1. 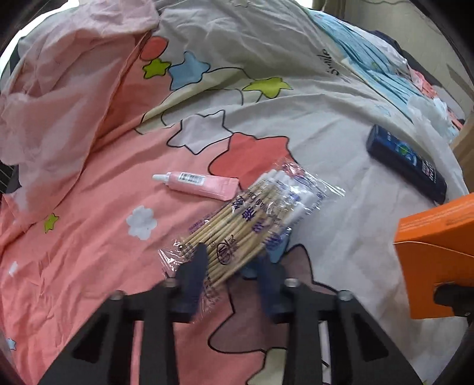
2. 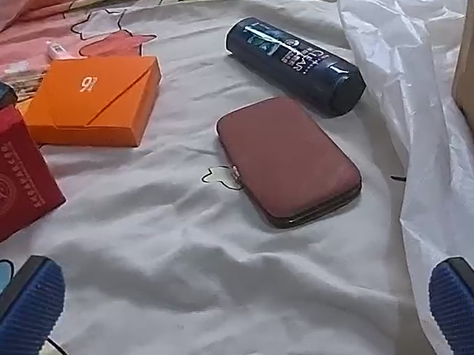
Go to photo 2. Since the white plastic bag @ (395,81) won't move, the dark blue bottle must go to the right in the image to meet it.
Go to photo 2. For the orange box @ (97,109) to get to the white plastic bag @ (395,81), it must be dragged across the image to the right.
